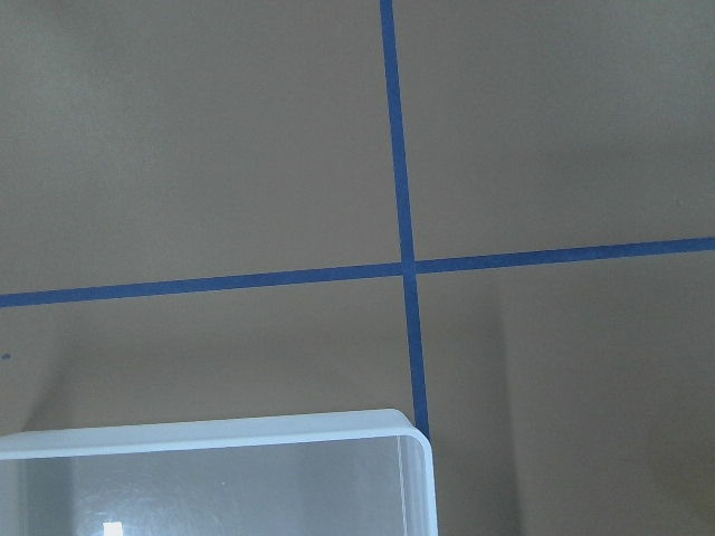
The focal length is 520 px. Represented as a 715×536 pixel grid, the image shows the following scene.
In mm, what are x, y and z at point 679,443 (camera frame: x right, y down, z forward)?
(231, 124, 371)

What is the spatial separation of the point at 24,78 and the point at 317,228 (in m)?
0.265

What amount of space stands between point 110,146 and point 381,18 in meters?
0.233

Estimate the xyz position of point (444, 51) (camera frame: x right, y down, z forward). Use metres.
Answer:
(0.066, -0.167, 0.396)

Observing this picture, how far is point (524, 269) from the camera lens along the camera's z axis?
0.384 metres

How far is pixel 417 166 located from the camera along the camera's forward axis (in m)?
0.392

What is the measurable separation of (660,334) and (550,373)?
8.5 cm

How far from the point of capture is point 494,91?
39.3 cm

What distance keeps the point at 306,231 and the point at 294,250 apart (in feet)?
0.056

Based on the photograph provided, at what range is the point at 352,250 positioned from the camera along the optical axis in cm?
39.1

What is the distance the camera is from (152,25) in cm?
40.9

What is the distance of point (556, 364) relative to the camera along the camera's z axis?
1.242 ft

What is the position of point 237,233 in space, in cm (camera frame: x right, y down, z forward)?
(-9.2, -2.8, 39.6)

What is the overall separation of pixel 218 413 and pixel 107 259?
0.146m

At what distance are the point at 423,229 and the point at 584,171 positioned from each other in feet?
0.415

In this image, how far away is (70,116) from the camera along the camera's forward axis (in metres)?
0.407

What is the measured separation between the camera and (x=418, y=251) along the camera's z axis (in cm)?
38.9

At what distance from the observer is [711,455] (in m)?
0.369

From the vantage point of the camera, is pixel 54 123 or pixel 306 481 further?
pixel 54 123

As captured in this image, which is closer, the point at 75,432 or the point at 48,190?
the point at 75,432
